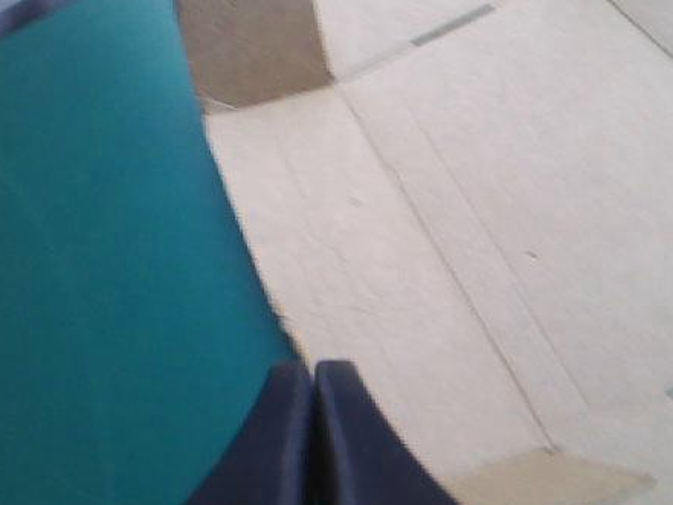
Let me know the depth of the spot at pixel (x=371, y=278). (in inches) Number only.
16.4
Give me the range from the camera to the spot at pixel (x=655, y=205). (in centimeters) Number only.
39.9
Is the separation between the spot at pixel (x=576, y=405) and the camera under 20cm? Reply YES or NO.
NO
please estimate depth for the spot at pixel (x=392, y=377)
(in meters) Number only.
0.387
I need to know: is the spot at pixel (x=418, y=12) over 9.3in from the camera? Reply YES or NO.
YES
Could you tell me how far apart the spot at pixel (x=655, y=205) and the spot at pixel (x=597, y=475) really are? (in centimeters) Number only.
15.3
